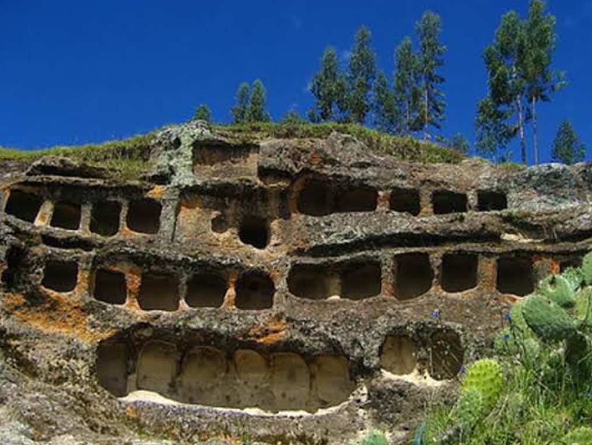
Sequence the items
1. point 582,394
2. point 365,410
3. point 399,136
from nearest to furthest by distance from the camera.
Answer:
point 582,394
point 365,410
point 399,136

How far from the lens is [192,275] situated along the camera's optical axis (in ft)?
88.6

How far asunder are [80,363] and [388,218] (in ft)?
35.5

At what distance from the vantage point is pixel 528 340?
12413mm

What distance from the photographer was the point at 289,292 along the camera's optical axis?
90.1 ft

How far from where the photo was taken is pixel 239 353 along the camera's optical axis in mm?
26175

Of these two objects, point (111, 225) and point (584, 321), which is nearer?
point (584, 321)

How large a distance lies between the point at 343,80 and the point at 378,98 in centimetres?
224

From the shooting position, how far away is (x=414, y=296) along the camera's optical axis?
1111 inches

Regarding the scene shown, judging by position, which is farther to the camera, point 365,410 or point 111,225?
point 111,225

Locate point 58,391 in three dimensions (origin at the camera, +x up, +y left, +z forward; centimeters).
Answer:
(-394, 554, 2024)

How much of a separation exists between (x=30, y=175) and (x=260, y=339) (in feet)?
31.0

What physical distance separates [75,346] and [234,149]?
33.6 ft

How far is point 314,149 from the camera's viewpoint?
2969cm

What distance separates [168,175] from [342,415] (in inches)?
416

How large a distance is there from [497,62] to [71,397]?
101 ft

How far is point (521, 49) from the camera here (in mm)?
43317

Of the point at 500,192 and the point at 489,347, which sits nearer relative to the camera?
the point at 489,347

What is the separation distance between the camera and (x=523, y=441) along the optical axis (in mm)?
10217

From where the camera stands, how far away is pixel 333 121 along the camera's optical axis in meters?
46.8

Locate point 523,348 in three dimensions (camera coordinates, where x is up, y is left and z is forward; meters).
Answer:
(-1.82, -3.29, 12.41)

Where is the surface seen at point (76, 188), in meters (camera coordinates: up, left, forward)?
(1.09, 7.11, 28.07)

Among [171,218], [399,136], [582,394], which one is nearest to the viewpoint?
[582,394]
